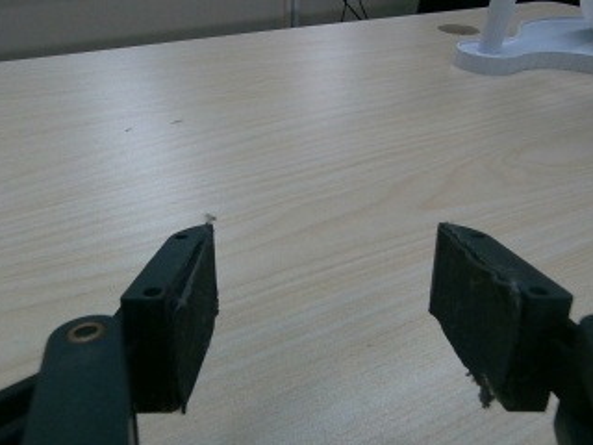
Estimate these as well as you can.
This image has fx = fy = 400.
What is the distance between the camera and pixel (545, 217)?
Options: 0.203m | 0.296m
0.203m

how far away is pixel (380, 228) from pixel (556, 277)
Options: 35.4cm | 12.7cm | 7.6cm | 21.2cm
7.6cm

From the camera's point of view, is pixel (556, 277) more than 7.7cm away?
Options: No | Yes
Yes

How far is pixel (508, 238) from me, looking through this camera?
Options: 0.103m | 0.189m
0.189m

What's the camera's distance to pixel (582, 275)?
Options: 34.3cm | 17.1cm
17.1cm

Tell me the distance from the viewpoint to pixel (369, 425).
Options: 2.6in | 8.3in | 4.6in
4.6in

